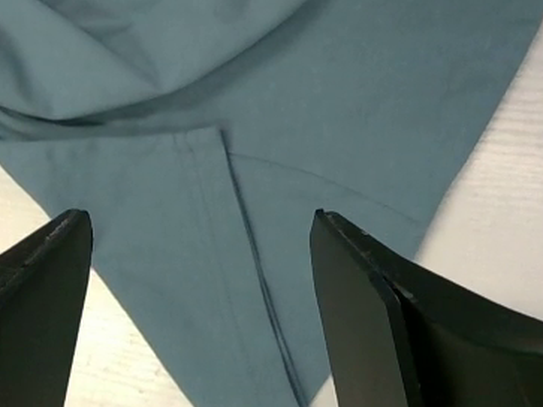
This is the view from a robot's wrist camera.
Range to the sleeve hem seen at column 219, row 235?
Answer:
30.5 centimeters.
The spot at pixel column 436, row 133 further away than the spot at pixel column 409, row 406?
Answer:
Yep.
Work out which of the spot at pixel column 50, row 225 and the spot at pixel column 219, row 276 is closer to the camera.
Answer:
The spot at pixel column 50, row 225.
